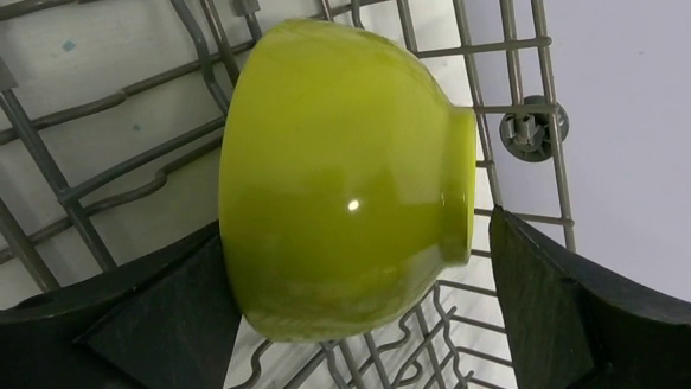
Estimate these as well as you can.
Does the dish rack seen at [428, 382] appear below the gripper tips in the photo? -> yes
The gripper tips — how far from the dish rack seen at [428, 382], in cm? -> 19.5
